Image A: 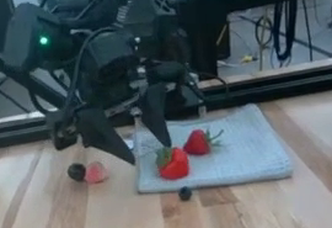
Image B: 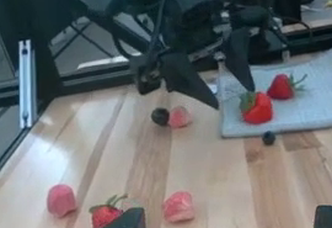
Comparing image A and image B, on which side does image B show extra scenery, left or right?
left
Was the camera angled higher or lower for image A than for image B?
higher
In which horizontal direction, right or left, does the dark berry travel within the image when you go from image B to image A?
left
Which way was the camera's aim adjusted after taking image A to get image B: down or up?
down
